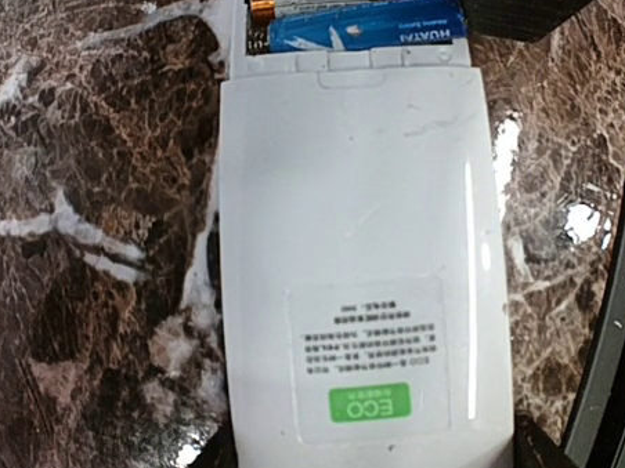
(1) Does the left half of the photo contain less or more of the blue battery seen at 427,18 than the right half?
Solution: less
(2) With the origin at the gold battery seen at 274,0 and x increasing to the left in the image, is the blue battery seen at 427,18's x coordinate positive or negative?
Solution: negative
